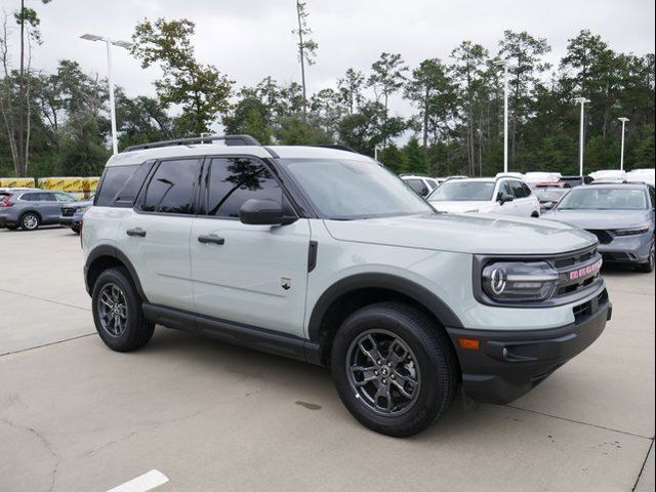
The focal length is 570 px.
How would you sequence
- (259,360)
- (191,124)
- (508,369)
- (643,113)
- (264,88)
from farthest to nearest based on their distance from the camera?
(264,88)
(643,113)
(191,124)
(259,360)
(508,369)

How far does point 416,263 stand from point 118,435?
2.19 m

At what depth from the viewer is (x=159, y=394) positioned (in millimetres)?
4367

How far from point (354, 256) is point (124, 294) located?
2.65 m

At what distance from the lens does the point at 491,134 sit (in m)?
70.2

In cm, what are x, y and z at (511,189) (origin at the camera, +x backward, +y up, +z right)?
(-1320, 131, 424)

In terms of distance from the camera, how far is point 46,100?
73.0 m

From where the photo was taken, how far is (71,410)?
4.07 meters

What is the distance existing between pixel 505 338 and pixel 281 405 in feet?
5.76

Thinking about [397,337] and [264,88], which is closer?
[397,337]

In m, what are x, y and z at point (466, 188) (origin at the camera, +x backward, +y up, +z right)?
(-12.53, 1.27, 3.04)

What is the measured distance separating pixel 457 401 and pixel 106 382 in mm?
2767

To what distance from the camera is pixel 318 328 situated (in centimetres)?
380

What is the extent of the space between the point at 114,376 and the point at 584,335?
3614 millimetres

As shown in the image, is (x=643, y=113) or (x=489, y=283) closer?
(x=489, y=283)

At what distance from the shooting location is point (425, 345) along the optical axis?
3295 mm

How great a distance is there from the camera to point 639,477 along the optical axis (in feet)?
10.0

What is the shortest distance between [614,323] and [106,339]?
531 centimetres

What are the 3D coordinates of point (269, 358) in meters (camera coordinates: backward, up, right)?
(-5.19, -1.02, -0.53)

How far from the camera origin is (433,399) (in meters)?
3.30

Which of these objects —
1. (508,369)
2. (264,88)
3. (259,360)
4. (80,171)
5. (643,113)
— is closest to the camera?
(508,369)

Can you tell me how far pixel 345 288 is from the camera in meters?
3.61

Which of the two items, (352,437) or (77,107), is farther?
(77,107)
